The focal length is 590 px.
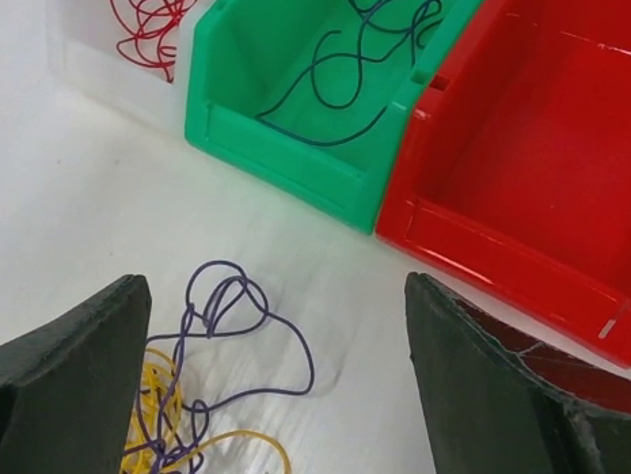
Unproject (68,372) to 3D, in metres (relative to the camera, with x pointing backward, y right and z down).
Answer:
(-0.091, -0.039, 0.022)

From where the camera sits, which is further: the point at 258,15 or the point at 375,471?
the point at 258,15

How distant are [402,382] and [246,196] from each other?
13.4 cm

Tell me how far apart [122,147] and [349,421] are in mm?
220

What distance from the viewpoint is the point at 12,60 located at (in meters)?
0.42

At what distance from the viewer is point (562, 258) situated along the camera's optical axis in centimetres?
28.9

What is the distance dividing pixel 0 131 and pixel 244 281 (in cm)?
22.2

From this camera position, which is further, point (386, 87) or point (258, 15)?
point (386, 87)

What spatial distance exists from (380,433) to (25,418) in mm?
220

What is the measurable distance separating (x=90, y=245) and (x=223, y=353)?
11.1 centimetres

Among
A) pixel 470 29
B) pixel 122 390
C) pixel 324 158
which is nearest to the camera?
pixel 122 390

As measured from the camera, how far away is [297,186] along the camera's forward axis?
298 mm

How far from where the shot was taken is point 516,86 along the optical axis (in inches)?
13.00

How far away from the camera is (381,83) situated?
0.34m

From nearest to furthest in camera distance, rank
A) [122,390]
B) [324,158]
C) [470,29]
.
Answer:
[122,390]
[470,29]
[324,158]

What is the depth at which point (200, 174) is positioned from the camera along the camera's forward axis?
0.35 meters

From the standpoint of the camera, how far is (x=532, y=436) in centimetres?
7.6

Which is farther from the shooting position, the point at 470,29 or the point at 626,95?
the point at 626,95

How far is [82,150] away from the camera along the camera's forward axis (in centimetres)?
37.4

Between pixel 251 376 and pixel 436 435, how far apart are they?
183 millimetres

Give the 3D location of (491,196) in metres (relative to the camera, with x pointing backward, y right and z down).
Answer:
(-0.308, 0.091, -0.021)

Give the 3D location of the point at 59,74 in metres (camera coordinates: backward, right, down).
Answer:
(-0.362, -0.164, -0.104)

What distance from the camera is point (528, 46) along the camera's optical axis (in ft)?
1.08
